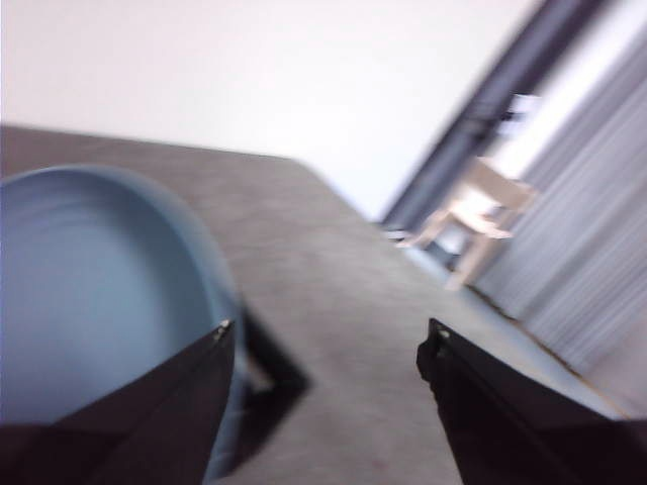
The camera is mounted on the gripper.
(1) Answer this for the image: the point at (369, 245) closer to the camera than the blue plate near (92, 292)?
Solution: No
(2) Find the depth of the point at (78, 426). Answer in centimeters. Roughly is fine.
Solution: 7
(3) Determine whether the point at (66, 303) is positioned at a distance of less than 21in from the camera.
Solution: Yes
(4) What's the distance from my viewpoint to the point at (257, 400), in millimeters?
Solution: 333
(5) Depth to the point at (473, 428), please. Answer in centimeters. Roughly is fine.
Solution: 10
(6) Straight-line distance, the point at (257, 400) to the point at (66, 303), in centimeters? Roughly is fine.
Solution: 15
